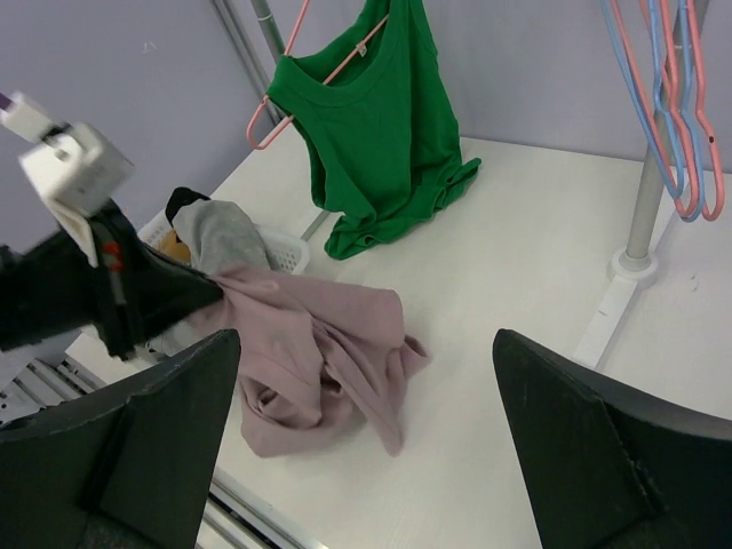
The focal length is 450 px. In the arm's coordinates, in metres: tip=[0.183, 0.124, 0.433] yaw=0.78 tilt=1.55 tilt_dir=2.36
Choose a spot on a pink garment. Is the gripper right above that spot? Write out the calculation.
Pink garment: pixel (326, 348)
Where the gripper would land: (476, 539)
Gap right in the image: about -0.108 m
Gap up in the image: about 0.143 m
Image right, in the arm's axes = (cos(yaw), sin(yaw)) = (cos(0.78), sin(0.78)) = (0.711, 0.703)
Image up, in the arm's axes = (-sin(yaw), cos(yaw)) = (-0.703, 0.711)
Move = gap right * image right + gap up * image up = -0.108 * (0.711, 0.703) + 0.143 * (-0.703, 0.711) = (-0.177, 0.026) m
New position = tip + move = (0.183, 0.124) + (-0.177, 0.026) = (0.006, 0.150) m
Length of the move = sqrt((-0.177)^2 + 0.026^2) = 0.179 m
Lined up (within 0.02 m)? 0.179 >= 0.02, so no
